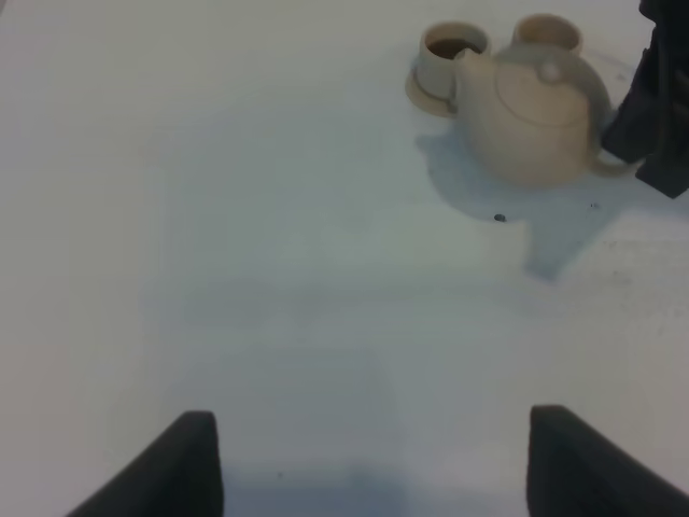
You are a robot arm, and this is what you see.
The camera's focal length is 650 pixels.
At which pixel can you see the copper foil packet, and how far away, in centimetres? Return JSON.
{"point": null, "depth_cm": null}

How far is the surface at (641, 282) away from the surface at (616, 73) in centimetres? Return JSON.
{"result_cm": 17.4}

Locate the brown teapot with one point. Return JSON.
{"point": [533, 113]}

